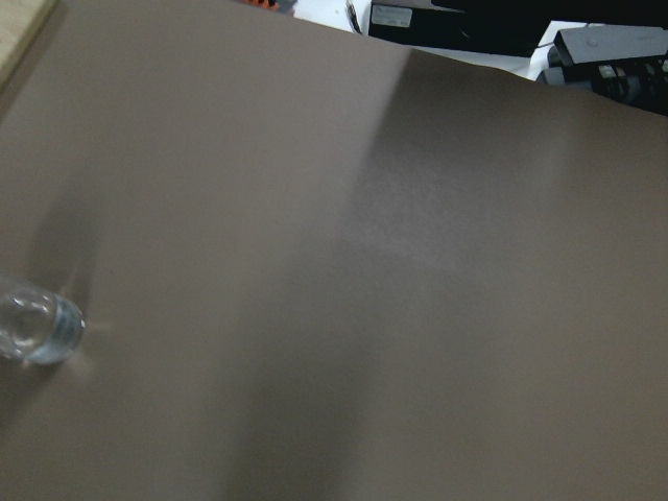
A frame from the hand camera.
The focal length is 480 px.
Give the depth of the point at <26, 48> relative to the camera. Measure in inches.
=> 18.2 inches
Compute the depth of the point at <427, 225> in camera coordinates. Measure in inches.
=> 17.3 inches
How far is the point at <324, 195> from where the picture was taken, in inches?
=> 17.4 inches
